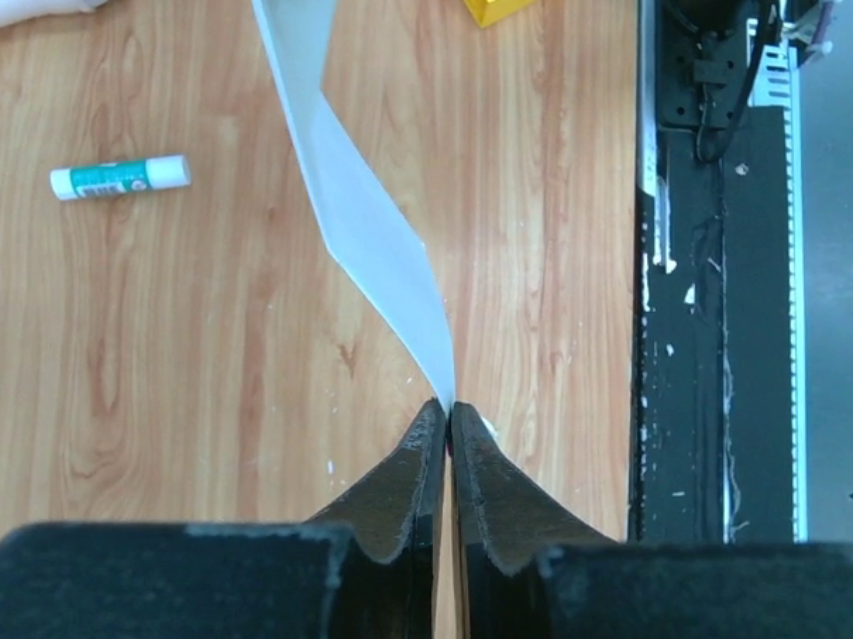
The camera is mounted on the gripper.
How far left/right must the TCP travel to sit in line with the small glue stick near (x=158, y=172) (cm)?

left by 19.1 centimeters

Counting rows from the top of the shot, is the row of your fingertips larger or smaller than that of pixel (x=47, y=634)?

smaller

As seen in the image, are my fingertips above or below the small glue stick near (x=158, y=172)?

below

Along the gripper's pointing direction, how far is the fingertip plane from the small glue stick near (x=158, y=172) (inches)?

9.9 inches

